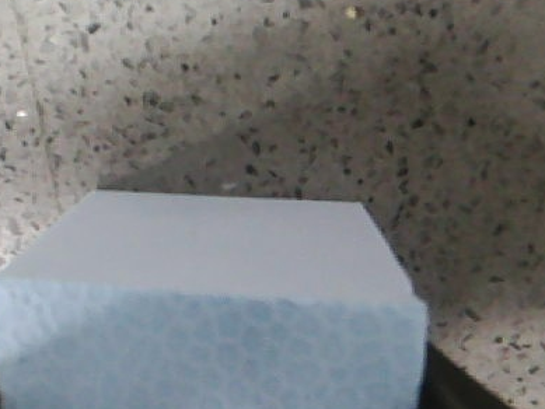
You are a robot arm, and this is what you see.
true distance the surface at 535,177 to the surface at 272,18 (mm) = 65
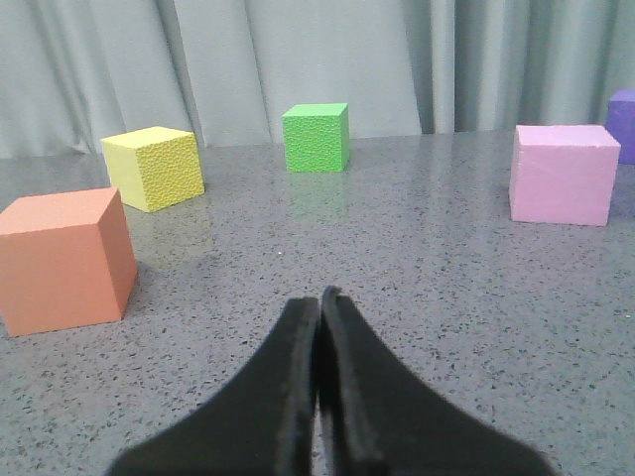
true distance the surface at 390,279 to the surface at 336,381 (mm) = 220
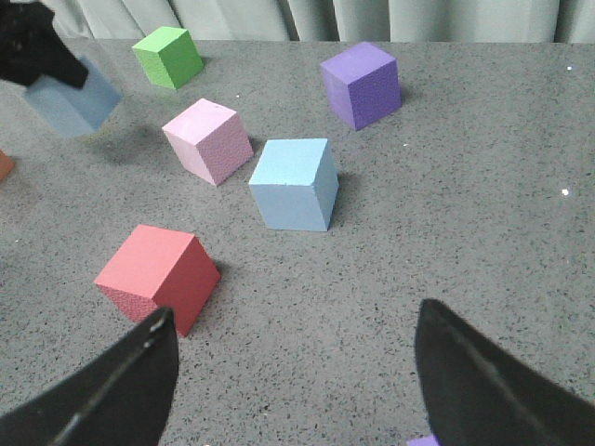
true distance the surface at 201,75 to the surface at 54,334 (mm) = 416
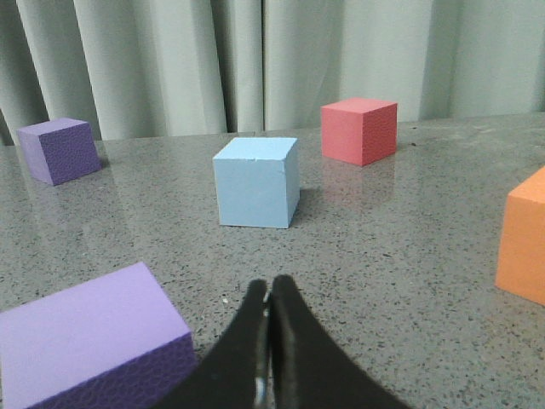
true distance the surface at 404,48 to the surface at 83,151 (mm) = 447
